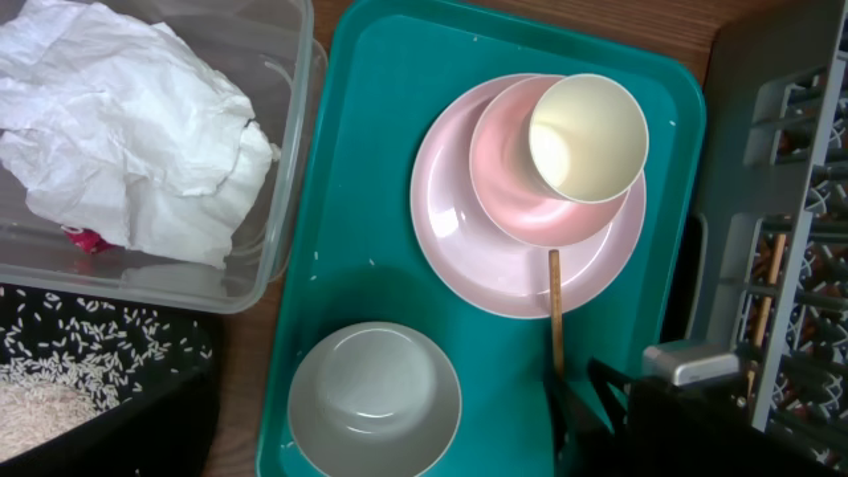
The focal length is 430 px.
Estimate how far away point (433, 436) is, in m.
0.318
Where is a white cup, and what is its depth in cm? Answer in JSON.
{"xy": [590, 119], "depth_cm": 29.1}
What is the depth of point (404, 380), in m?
0.342
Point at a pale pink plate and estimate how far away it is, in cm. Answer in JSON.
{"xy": [465, 252], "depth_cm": 34.0}
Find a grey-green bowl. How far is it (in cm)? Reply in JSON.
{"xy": [374, 402], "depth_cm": 34.2}
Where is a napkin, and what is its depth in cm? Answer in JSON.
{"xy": [133, 119], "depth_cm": 27.1}
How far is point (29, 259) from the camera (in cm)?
29.2
